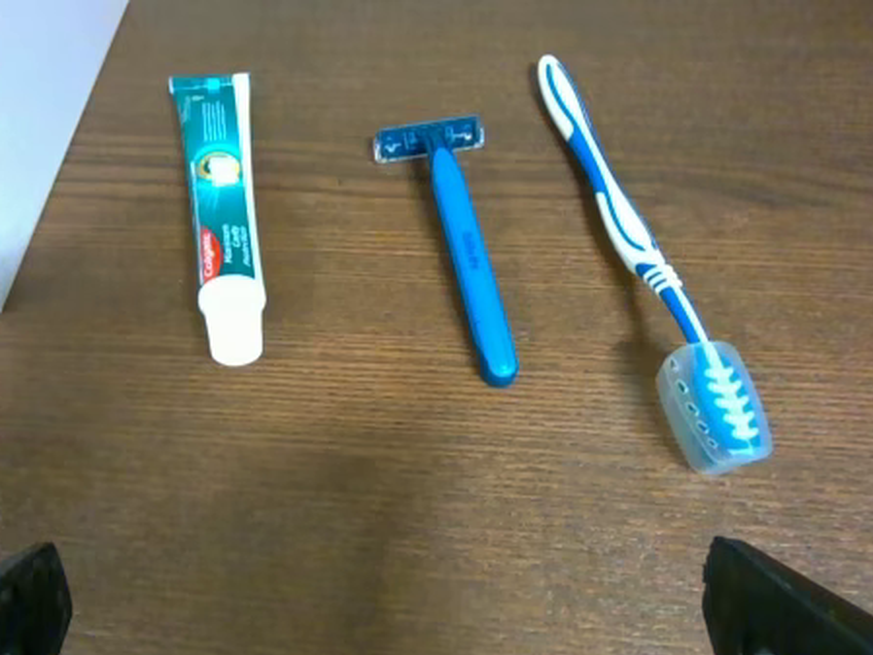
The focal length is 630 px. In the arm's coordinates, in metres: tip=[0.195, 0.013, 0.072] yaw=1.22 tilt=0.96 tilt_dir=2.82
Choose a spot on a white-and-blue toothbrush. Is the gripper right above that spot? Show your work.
White-and-blue toothbrush: pixel (710, 399)
Where the gripper would land: (382, 639)
Gap right in the picture ≈ 0.092 m
Gap up in the picture ≈ 0.058 m
Picture right, in the arm's axes = (cos(yaw), sin(yaw)) = (cos(1.22), sin(1.22)) = (0.344, 0.939)
Picture up, in the arm's axes = (-sin(yaw), cos(yaw)) = (-0.939, 0.344)
Move = gap right × picture right + gap up × picture up = 0.092 × (0.344, 0.939) + 0.058 × (-0.939, 0.344) = (-0.023, 0.106) m
Target = tip + move = (0.195, 0.013) + (-0.023, 0.106) = (0.172, 0.119) m
Length of the move = √((-0.023)² + 0.106²) = 0.108 m
Lined up (within 0.02 m)? 0.108 ≥ 0.02, so no
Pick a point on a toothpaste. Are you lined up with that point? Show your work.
Toothpaste: pixel (212, 96)
Where the gripper would land: (382, 639)
Gap right in the picture ≈ -0.070 m
Gap up in the picture ≈ 0.206 m
Picture right, in the arm's axes = (cos(yaw), sin(yaw)) = (cos(1.22), sin(1.22)) = (0.344, 0.939)
Picture up, in the arm's axes = (-sin(yaw), cos(yaw)) = (-0.939, 0.344)
Move = gap right × picture right + gap up × picture up = -0.070 × (0.344, 0.939) + 0.206 × (-0.939, 0.344) = (-0.218, 0.005) m
Target = tip + move = (0.195, 0.013) + (-0.218, 0.005) = (-0.023, 0.018) m
Length of the move = √((-0.218)² + 0.005²) = 0.218 m
Lined up (within 0.02 m)? 0.218 ≥ 0.02, so no
